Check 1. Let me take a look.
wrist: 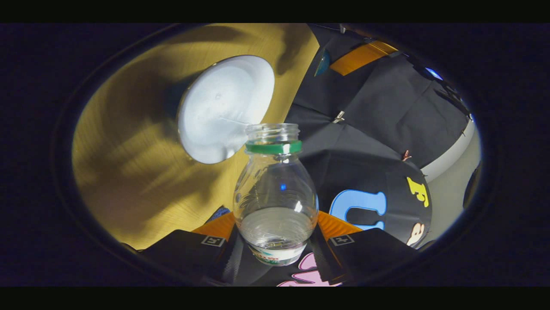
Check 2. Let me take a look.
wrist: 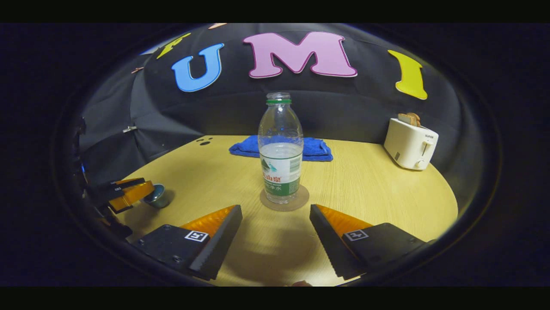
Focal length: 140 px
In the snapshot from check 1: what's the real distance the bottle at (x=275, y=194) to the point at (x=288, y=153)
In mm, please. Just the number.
31
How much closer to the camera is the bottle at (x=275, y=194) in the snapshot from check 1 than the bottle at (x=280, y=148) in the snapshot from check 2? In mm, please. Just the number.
95
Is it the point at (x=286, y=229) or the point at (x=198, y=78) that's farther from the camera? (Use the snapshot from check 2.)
point at (x=198, y=78)
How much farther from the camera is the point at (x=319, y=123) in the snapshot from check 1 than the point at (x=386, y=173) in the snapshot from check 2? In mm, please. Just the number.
383
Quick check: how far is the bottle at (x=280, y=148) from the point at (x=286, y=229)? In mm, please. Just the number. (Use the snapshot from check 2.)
143
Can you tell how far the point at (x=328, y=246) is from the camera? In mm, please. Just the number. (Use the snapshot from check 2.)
82
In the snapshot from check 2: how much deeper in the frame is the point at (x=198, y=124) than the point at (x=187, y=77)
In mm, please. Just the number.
199
